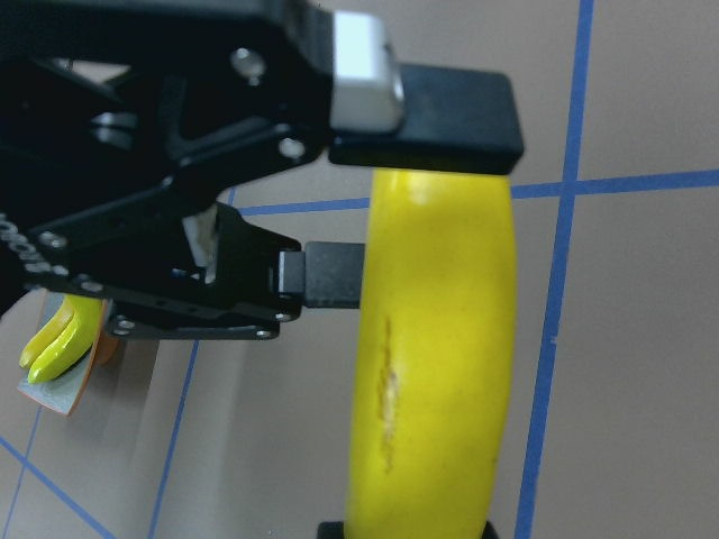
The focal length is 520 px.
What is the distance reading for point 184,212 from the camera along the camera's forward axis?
106 millimetres

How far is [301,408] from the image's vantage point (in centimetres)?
46.3

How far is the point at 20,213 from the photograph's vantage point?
0.106 m

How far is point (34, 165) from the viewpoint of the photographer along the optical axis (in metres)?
0.097

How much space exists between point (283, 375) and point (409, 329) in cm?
40.2

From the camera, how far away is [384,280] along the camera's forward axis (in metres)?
0.110

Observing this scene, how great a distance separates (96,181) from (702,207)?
1.037 ft

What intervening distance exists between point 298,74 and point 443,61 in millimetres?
411

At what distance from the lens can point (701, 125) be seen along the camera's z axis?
307 mm

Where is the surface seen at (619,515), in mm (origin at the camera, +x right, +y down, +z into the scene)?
(144, 138, 286)

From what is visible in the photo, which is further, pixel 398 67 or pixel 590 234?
pixel 590 234

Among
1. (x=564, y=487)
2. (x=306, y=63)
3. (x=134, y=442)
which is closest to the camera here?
(x=306, y=63)

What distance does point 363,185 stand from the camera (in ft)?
1.577

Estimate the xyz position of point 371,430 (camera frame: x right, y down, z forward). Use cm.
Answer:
(0.2, 3.4, 10.7)

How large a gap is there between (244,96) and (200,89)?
1.2 cm

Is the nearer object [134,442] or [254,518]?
[254,518]

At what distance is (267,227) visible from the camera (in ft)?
1.840

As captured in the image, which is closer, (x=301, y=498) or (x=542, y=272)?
(x=542, y=272)

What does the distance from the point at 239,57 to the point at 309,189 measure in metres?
0.455

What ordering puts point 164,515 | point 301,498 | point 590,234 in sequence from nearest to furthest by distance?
point 590,234, point 301,498, point 164,515

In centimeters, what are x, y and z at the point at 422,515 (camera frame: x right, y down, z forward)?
(1.3, 5.1, 10.6)

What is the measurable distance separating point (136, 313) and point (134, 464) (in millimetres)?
547

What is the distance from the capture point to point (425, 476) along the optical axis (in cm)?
10.4
